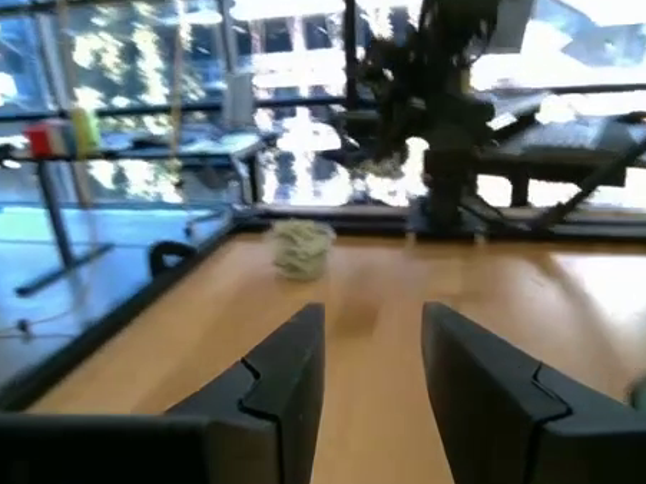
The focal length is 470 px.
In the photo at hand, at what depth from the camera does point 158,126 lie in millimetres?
3504

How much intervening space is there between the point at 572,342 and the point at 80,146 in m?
2.232

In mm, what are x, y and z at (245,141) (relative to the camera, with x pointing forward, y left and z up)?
(2220, 373, 485)

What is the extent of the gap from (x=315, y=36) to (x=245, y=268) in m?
2.733

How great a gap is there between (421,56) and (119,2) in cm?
349.1

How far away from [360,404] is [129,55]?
11.828ft

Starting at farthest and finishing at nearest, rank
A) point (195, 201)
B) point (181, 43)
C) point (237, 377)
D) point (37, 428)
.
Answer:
point (195, 201) > point (181, 43) > point (237, 377) > point (37, 428)

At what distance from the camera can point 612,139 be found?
41.77 inches

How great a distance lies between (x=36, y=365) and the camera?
1.518ft

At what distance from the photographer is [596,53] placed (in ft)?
8.832

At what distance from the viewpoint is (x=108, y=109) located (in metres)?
3.521

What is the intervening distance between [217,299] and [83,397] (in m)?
0.209

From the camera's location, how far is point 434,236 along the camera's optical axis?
29.87 inches

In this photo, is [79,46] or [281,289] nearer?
[281,289]

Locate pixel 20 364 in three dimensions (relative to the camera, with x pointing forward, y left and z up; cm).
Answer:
(194.0, 128.6, -52.1)

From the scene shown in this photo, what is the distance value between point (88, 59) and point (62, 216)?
137.8 cm

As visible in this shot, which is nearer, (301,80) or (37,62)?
(301,80)

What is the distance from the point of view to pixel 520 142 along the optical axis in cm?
111.3

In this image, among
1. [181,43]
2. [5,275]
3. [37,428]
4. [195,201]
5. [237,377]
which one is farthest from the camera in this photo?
[195,201]

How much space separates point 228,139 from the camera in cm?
228.2

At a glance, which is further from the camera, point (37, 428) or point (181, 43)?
point (181, 43)

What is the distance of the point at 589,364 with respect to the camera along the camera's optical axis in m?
0.447

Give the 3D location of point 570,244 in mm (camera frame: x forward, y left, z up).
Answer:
(722, -385, -3)
